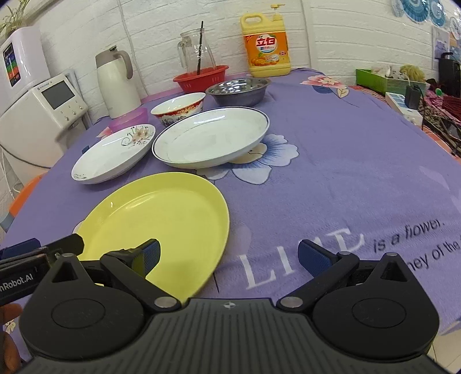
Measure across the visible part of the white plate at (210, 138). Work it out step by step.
Physical size ≈ 16.8 cm
Opposite edges: (153, 153), (269, 123)
Size in pixels = √((269 - 153)² + (153 - 123)²) = 120 px
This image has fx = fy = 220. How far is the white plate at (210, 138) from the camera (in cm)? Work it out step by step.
Distance = focal length × physical size / size in pixels = 220 × 16.8 / 120 = 30.8 cm
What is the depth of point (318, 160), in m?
0.248
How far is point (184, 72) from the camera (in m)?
0.725
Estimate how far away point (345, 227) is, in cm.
16.6
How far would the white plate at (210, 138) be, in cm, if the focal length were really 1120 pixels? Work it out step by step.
Distance = focal length × physical size / size in pixels = 1120 × 16.8 / 120 = 156.8 cm
